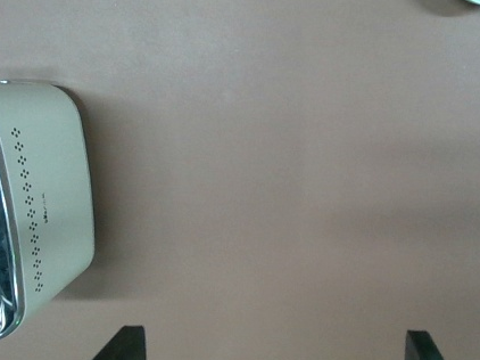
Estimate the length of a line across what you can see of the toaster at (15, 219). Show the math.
Actual size ≈ 25.2 cm
Edges: (15, 82), (15, 328)
Apparent size = 328 − 82 = 246 px
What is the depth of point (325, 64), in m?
0.54
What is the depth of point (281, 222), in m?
0.59
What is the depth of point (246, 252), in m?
0.60
